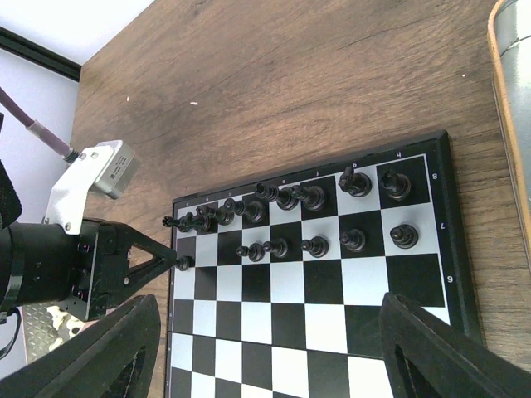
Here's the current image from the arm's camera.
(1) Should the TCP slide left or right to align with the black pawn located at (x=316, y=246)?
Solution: right
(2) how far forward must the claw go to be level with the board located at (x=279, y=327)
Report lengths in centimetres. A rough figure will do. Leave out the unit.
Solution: 11
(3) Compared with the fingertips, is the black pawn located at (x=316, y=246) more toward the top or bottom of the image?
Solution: top
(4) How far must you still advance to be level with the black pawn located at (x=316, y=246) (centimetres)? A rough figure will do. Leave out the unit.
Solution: 13
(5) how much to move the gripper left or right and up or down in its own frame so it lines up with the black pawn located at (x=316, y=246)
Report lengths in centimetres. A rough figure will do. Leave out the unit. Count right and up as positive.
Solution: [4, -6]
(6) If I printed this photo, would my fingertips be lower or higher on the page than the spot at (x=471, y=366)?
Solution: higher
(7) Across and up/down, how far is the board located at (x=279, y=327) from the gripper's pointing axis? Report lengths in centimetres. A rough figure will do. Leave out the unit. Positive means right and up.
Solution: [1, -13]
